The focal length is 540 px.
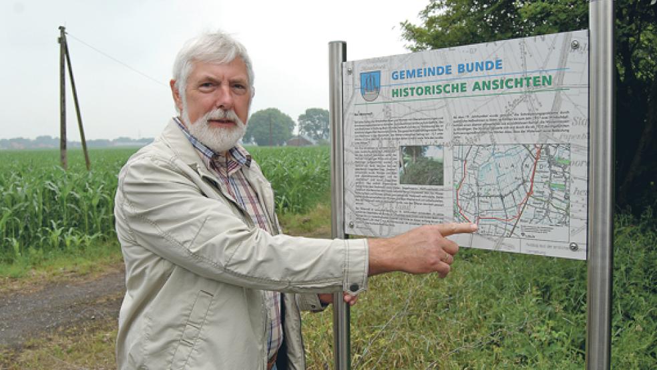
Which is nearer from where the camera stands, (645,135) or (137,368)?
(137,368)

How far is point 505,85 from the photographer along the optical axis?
6.43 feet

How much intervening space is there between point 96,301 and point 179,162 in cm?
463

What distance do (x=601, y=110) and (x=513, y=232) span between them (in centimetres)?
52

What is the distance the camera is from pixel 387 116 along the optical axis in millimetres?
2307

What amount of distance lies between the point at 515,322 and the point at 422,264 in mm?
2275

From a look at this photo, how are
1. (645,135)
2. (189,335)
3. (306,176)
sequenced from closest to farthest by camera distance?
(189,335) → (645,135) → (306,176)

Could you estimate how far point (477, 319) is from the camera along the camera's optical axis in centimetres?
408

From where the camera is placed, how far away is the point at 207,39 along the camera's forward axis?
2.13m

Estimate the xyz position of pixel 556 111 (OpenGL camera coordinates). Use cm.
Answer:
(78, 25, -184)

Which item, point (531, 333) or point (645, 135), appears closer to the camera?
point (531, 333)

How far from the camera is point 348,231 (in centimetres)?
251

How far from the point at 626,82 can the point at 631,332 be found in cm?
463

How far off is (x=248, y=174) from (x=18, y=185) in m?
8.16

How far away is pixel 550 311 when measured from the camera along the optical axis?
4.07 metres

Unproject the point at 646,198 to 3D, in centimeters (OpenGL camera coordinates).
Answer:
(401, -17, -682)

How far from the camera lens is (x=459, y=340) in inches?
145

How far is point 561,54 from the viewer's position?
1822mm

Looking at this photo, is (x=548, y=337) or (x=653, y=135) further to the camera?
(x=653, y=135)

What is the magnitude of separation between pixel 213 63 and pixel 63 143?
15339mm

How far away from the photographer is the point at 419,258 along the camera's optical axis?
1.83 metres

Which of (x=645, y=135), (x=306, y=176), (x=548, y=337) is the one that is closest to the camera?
(x=548, y=337)

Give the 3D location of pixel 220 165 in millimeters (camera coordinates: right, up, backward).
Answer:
(-458, 84, -2293)
